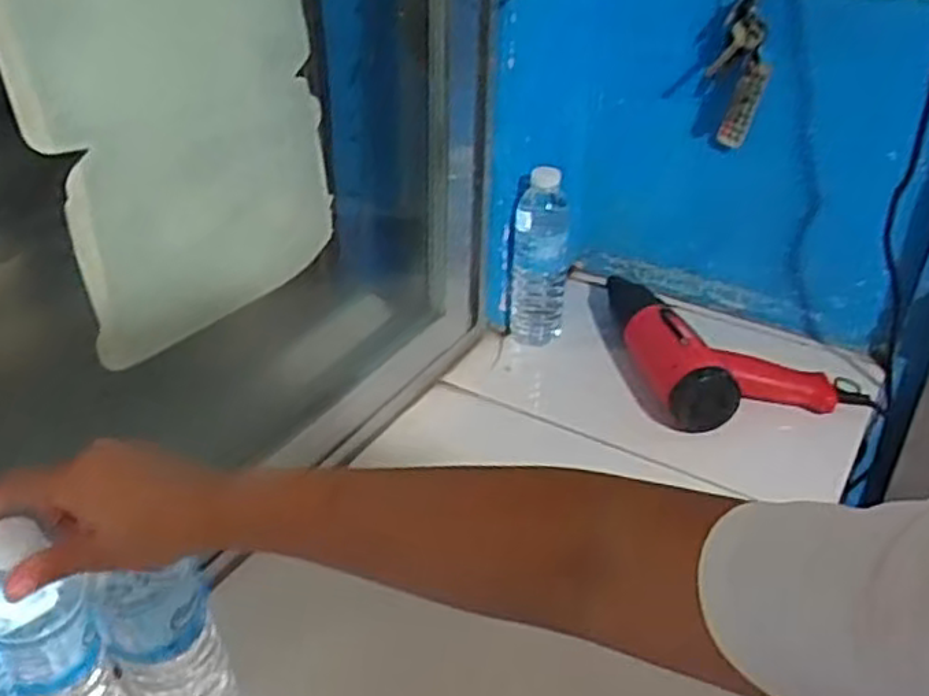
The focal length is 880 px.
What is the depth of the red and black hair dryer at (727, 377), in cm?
97.3
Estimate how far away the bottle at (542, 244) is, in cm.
99.4
